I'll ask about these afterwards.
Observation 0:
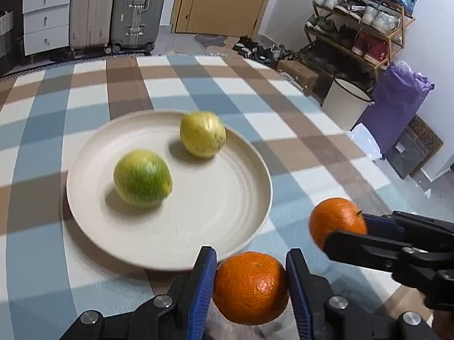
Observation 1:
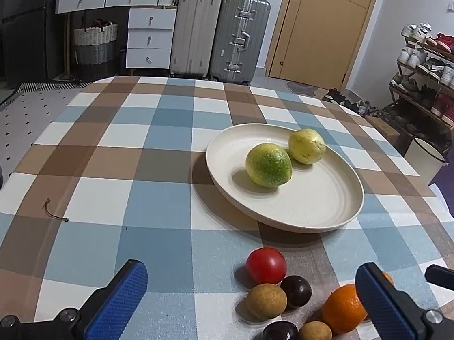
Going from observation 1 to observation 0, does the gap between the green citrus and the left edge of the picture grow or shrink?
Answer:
shrink
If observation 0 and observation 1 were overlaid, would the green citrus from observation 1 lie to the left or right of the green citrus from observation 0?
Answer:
right
